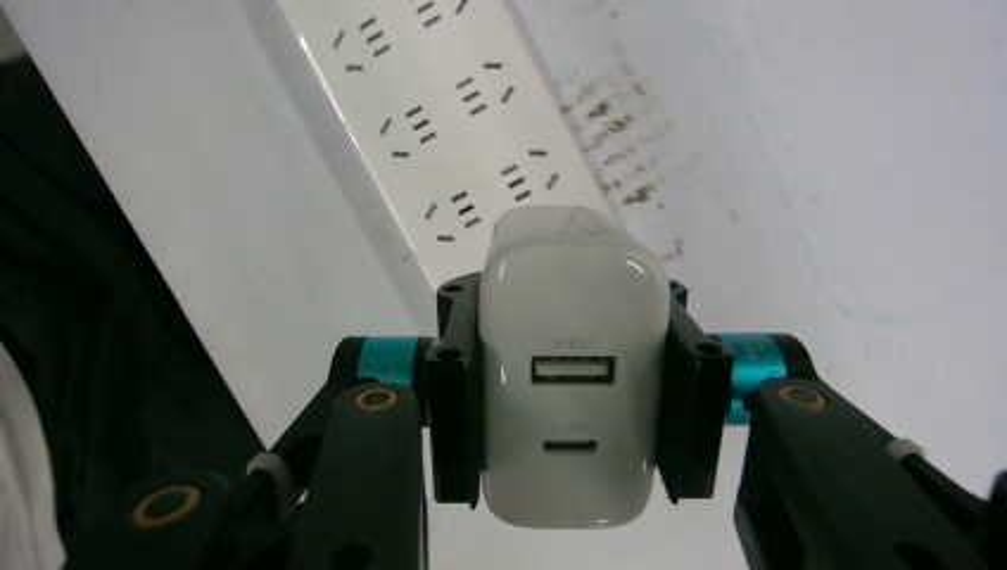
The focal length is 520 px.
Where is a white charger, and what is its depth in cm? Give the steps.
Pixel: (575, 295)
Opposite edges: (483, 366), (661, 366)
Span in pixels = 661 - 483 = 178 px
True span ≈ 3.0 cm
Distance = focal length × true span / span in pixels = 520 × 3.0 / 178 = 8.8 cm
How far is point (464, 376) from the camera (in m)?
0.079
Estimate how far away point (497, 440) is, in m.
0.089
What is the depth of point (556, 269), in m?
0.082
